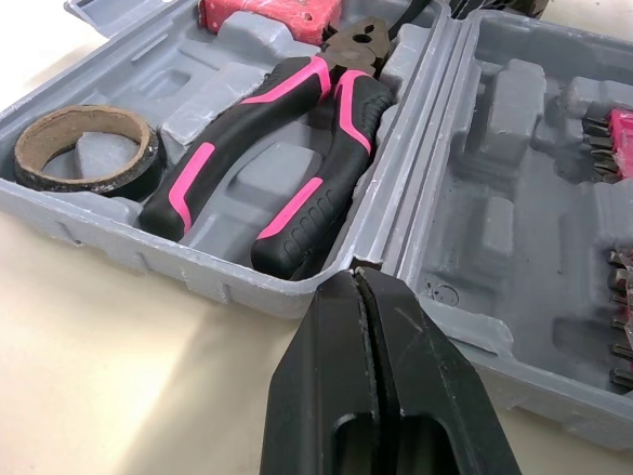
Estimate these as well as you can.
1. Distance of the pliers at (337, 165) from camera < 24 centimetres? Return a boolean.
true
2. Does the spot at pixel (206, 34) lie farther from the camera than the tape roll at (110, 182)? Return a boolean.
true
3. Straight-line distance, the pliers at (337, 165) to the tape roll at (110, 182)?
66 millimetres
